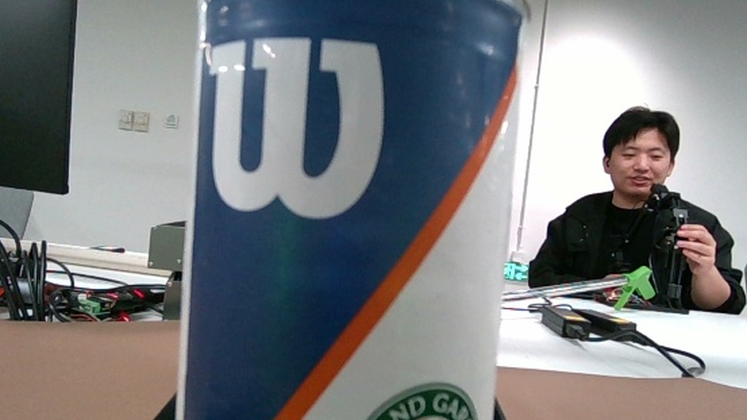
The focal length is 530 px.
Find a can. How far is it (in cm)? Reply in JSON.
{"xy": [349, 222], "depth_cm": 8.9}
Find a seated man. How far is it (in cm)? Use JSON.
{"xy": [611, 234], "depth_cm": 142.5}
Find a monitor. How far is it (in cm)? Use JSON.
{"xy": [4, 35], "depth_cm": 78.7}
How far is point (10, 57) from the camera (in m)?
0.788
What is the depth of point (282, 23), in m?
0.089
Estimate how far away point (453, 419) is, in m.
0.100
